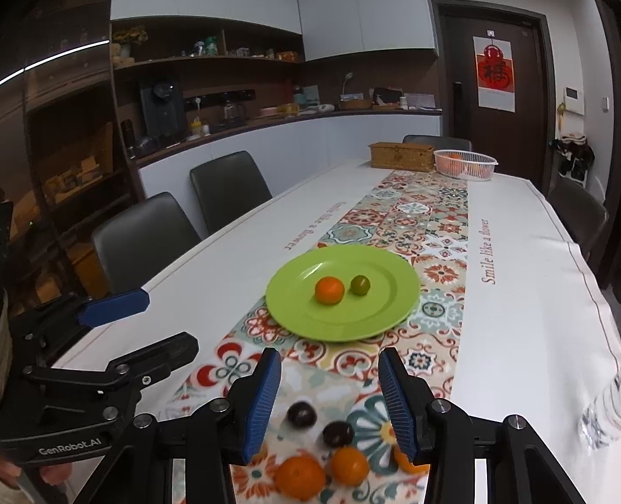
Q1. Camera distance of the point at <370, 192>?
A: 107.6 inches
B: 30.6 inches
C: 57.4 inches
A1. B

Q2. Quick one: depth of the point at <229, 366>?
A: 6.2 inches
B: 3.2 inches
C: 11.7 inches
A2. C

Q3. How far away does the point at <468, 454> sit from the point where this was shot?
A: 1.8 inches
B: 0.6 inches
C: 3.1 inches
D: 1.1 inches
A3. A

